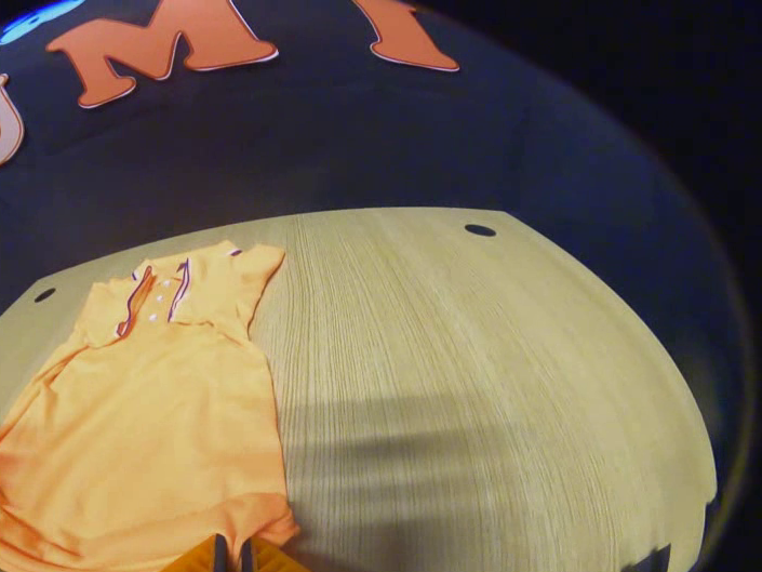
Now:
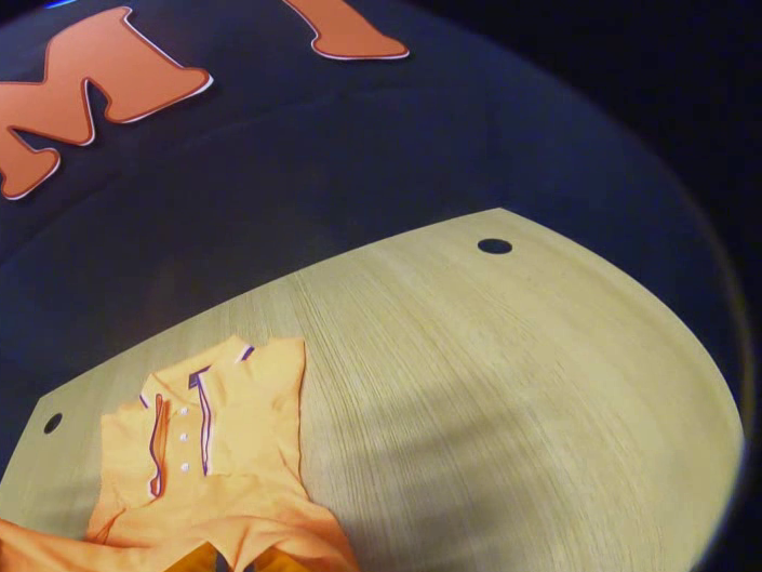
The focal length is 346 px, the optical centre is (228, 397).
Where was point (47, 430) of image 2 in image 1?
[37, 300]
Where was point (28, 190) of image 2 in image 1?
[99, 103]
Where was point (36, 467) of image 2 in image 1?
[17, 326]
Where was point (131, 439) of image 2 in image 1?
[113, 298]
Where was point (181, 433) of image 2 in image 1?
[158, 296]
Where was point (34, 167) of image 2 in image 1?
[112, 87]
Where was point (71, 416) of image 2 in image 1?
[63, 291]
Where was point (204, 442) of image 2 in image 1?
[176, 301]
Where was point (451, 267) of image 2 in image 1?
[433, 233]
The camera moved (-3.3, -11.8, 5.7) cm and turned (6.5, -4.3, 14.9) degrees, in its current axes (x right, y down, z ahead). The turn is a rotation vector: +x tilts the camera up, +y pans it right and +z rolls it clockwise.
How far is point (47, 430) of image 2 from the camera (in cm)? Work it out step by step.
Match in image 1: (37, 300)
Lens distortion: too large to triangulate
Depth by eye ~ 58.4 cm
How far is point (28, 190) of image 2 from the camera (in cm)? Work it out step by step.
Match in image 1: (99, 103)
Lens distortion: too large to triangulate
Depth by eye ~ 36.8 cm
